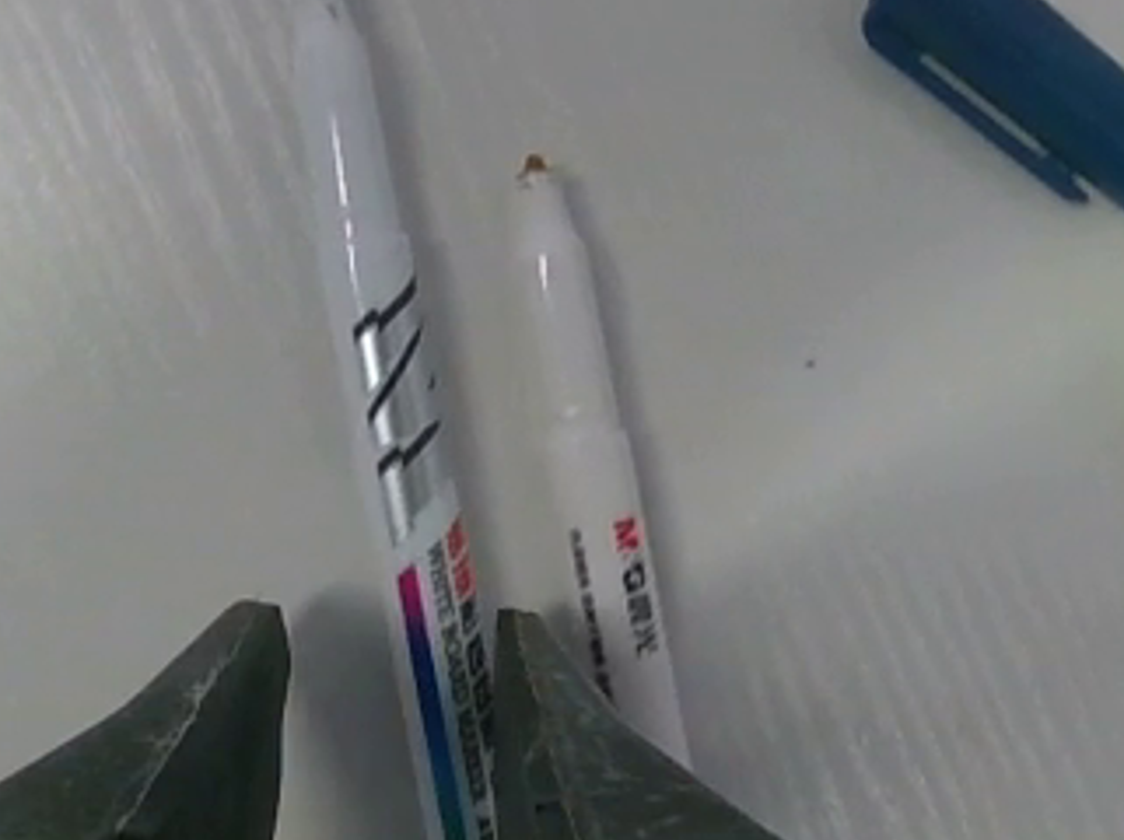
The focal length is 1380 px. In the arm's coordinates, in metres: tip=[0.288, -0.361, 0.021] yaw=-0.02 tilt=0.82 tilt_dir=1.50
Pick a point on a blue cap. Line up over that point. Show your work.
Blue cap: at (957, 22)
Where the gripper would land: (455, 648)
Offset right in the picture ≈ 0.054 m
Offset up in the picture ≈ 0.066 m
Picture right, in the arm's axes = (cos(yaw), sin(yaw)) = (cos(-0.02), sin(-0.02)) = (1.000, -0.020)
Picture up, in the arm's axes = (-sin(yaw), cos(yaw)) = (0.020, 1.000)
Move = offset right × picture right + offset up × picture up = 0.054 × (1.000, -0.020) + 0.066 × (0.020, 1.000) = (0.055, 0.065) m
Target = tip + move = (0.288, -0.361) + (0.055, 0.065) = (0.343, -0.296) m
Length of the move = √(0.055² + 0.065²) = 0.085 m
Lined up to begin with (within 0.02 m)? 0.085 ≥ 0.02, so no
